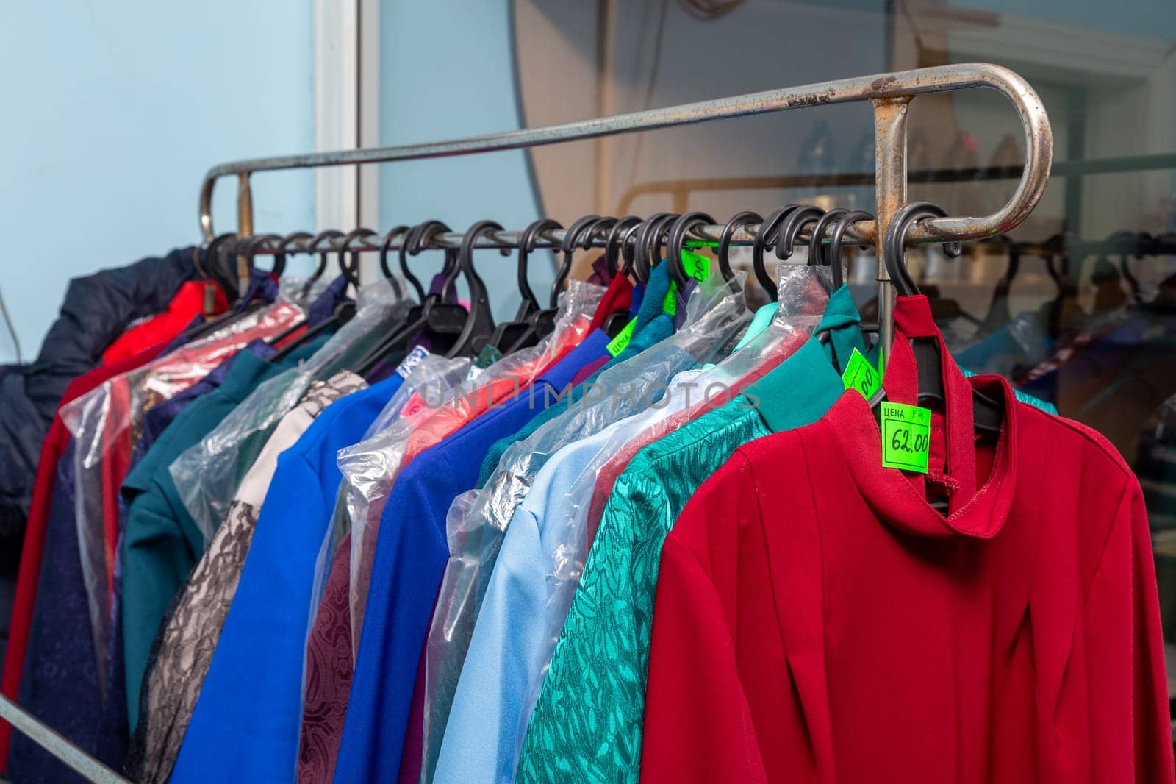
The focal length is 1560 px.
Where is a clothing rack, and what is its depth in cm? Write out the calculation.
Position in the image: (723, 109)
Edges: (206, 174), (1052, 145)
Span in the image = sqrt((1052 - 206)**2 + (174 - 145)**2) = 846 px
Actual span ~ 105.0 cm
Depth = focal length * actual span / span in the image = 1560 * 105.0 / 846 = 193.6 cm
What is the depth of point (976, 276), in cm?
301.4
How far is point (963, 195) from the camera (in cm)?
301.1
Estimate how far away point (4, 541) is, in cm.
289.6
